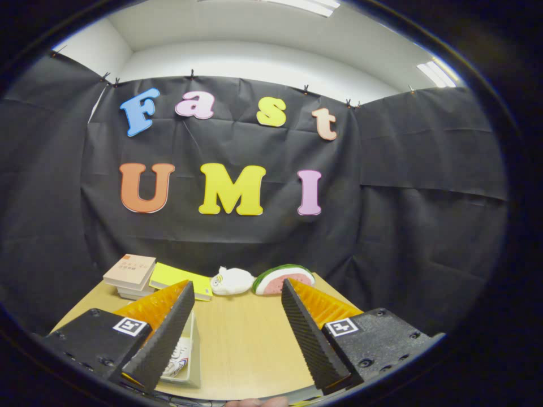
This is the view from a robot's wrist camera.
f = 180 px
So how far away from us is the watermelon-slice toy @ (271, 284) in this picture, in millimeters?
About 709 millimeters.
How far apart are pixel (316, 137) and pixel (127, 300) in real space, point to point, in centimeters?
I get 139.6 centimeters.
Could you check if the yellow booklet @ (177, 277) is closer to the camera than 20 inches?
No
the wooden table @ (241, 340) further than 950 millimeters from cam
No
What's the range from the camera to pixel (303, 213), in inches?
Pixel (303, 213) sits about 41.9 inches away.
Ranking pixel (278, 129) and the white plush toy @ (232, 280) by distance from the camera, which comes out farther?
The more distant is pixel (278, 129).
